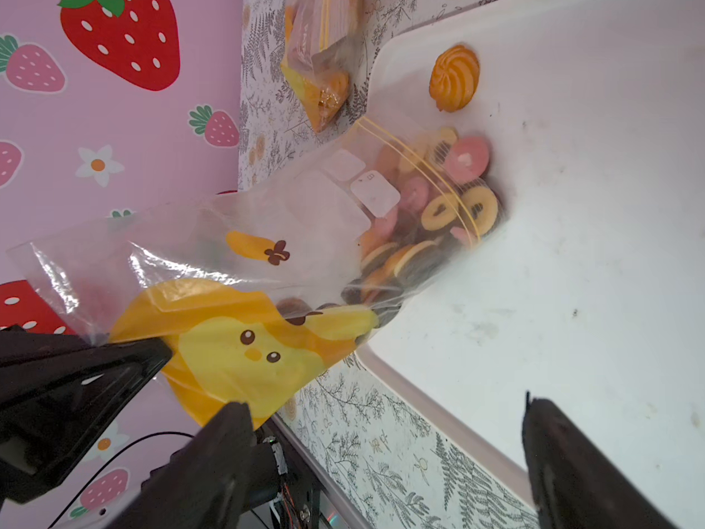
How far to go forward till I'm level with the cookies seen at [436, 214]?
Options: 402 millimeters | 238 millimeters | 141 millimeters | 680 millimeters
141 millimeters
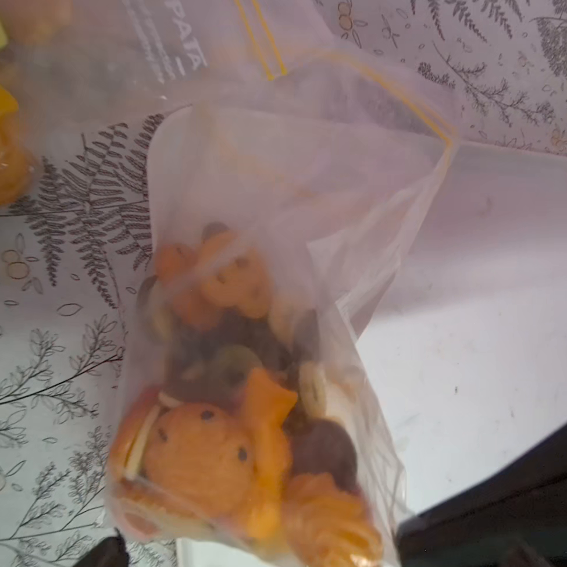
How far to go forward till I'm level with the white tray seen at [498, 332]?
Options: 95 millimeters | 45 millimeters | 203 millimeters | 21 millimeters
203 millimeters
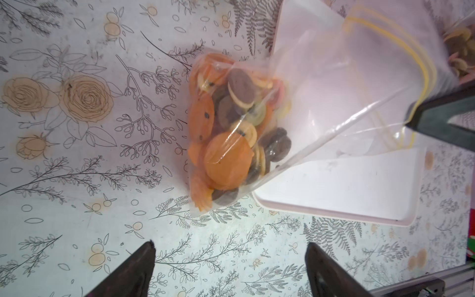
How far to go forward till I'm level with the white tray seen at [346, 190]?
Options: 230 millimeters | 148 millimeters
148 millimeters
